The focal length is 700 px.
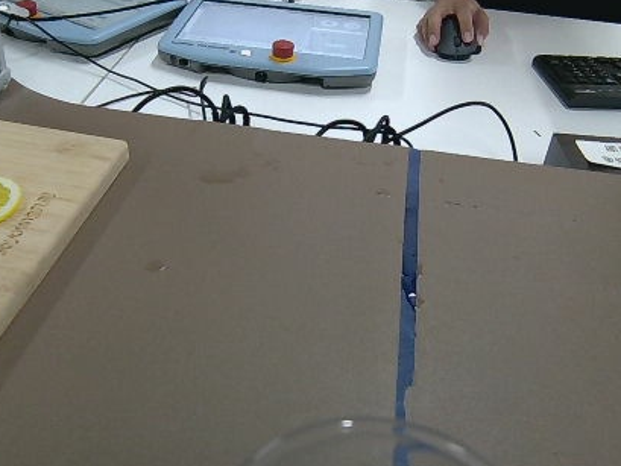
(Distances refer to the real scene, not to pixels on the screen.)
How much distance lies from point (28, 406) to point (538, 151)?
65.7 cm

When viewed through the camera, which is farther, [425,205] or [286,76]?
[286,76]

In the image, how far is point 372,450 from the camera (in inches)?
14.19

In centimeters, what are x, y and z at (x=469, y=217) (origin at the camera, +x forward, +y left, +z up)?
(54.3, -12.2, 1.2)

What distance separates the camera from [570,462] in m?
0.377

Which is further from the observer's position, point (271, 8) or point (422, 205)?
point (271, 8)

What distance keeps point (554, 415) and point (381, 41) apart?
0.769 metres

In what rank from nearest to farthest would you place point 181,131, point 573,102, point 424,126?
point 181,131 → point 424,126 → point 573,102

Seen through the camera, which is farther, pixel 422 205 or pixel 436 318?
pixel 422 205

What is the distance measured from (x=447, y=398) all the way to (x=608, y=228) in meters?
0.230

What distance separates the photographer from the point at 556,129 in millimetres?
886

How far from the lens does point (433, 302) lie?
0.465m

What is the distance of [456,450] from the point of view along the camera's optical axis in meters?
0.372

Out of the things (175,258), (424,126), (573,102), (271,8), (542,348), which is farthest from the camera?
(271,8)

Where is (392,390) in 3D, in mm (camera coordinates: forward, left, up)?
(404, -46, -90)

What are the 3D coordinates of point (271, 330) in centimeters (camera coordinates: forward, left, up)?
(43.3, 2.4, -6.0)

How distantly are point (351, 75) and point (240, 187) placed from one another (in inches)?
16.18

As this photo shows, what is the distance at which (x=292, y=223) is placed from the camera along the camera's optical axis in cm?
51.9

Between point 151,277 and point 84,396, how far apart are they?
0.100m

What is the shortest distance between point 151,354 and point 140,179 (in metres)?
0.181

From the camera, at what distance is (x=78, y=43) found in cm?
92.3

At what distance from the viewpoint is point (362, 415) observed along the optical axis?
0.388 meters

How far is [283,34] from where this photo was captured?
3.237 feet
